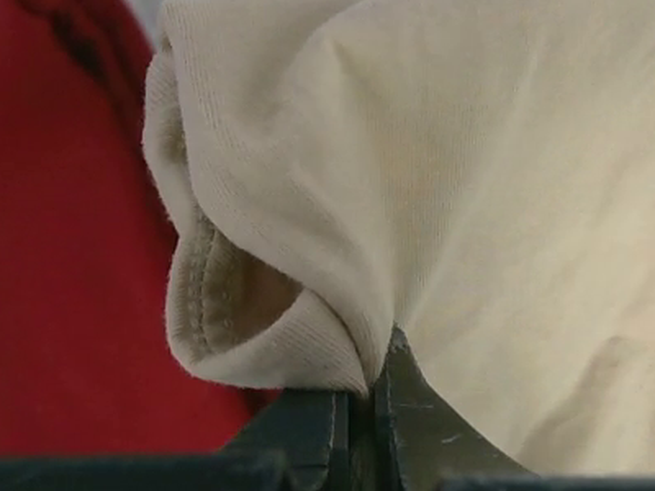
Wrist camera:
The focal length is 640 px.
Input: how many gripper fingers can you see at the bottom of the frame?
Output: There are two gripper fingers visible.
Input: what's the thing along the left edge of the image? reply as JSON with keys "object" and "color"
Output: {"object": "cloth", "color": "red"}
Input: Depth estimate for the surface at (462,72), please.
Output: 13.8 cm
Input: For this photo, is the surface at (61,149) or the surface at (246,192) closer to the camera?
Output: the surface at (246,192)
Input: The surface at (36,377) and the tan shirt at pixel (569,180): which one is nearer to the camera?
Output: the tan shirt at pixel (569,180)
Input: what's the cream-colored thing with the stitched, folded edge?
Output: a piece of fabric, likely a garment
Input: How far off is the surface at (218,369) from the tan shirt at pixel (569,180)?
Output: 11.7 cm
